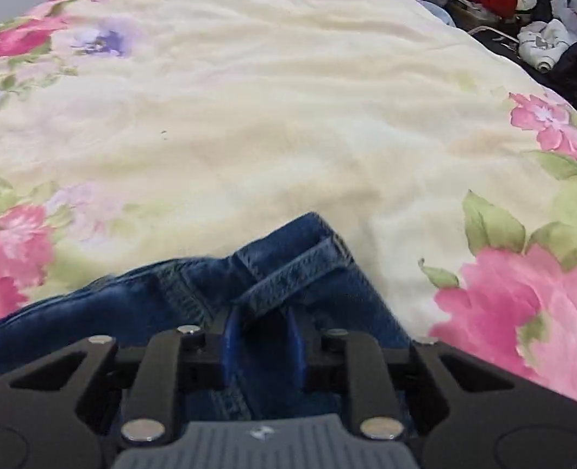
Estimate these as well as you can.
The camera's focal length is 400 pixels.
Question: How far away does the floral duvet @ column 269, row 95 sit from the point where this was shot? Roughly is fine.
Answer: ~12 inches.

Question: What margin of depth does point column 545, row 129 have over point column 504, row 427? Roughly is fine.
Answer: ~8 inches.

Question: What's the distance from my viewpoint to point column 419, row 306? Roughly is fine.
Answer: ~8 inches.

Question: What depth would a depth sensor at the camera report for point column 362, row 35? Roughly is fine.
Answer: ~14 inches.

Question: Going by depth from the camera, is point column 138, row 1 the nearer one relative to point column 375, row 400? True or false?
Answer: False.

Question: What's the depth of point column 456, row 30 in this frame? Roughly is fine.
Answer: ~14 inches.

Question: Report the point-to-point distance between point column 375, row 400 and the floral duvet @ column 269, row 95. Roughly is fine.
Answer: ~11 inches.

